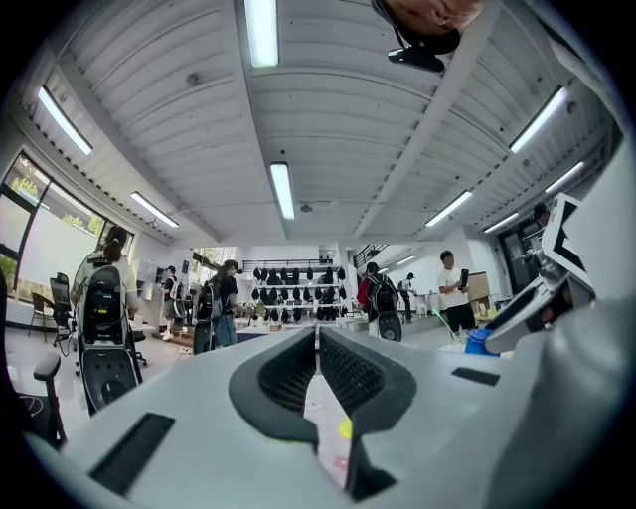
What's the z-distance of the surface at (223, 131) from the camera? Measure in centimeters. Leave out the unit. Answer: 130.3
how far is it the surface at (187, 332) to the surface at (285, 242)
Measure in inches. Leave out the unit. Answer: 147.6
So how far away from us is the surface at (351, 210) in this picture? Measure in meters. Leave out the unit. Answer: 3.079
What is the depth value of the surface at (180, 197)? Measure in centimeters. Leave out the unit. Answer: 217.3
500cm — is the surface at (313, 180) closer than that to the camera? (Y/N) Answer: Y
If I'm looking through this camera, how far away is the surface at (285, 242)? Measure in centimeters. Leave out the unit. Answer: 395.8
